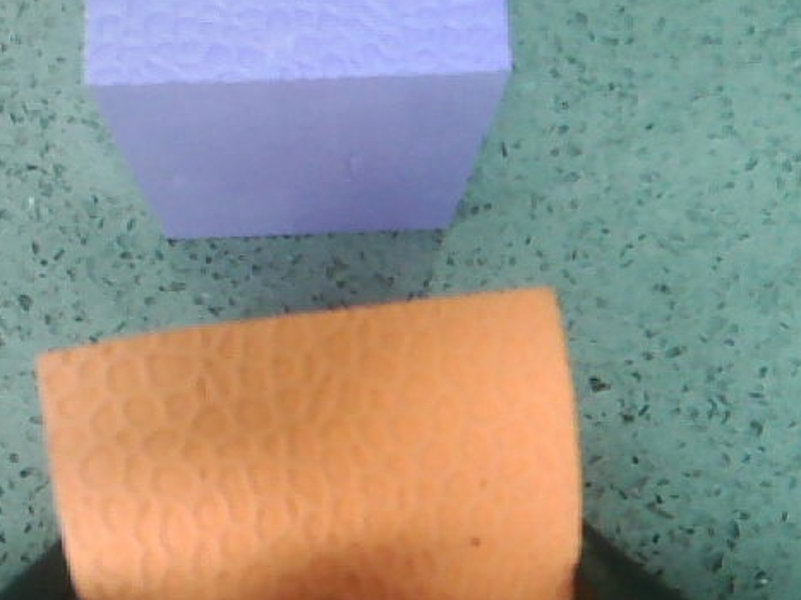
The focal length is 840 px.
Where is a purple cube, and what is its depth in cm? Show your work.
Location: (266, 110)
Endpoints: (103, 114), (493, 114)
Apparent size = 493 − 103 = 390 px
Physical size ≈ 5.9 cm
Distance from the camera = focal length × physical size ÷ apparent size = 840 × 5.9 ÷ 390 = 12.7 cm
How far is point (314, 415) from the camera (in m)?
0.09
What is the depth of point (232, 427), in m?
0.09
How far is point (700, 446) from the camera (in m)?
0.17
